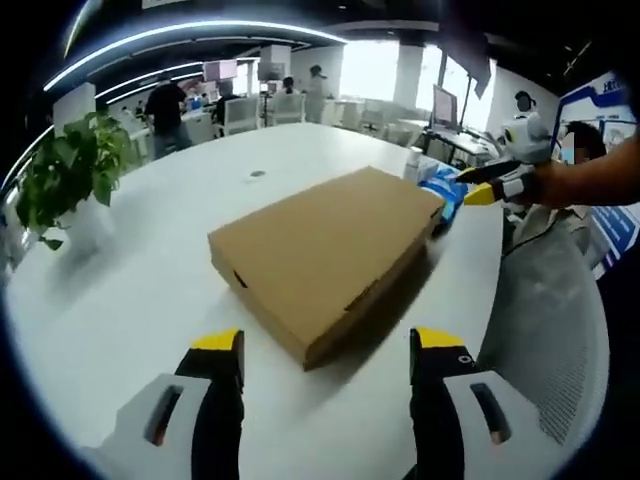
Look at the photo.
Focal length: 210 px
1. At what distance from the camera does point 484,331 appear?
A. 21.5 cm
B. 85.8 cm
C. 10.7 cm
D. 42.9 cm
A
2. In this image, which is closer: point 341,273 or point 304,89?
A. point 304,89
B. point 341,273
B
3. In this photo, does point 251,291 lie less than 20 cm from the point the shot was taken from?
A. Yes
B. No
A
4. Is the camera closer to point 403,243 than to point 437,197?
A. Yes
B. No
A
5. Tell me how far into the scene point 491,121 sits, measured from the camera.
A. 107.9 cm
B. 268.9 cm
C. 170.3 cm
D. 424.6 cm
B
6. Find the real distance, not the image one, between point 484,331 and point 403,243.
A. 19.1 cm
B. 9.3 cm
A
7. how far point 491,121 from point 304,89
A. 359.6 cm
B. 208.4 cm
A
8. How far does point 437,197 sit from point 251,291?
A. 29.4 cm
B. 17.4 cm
A
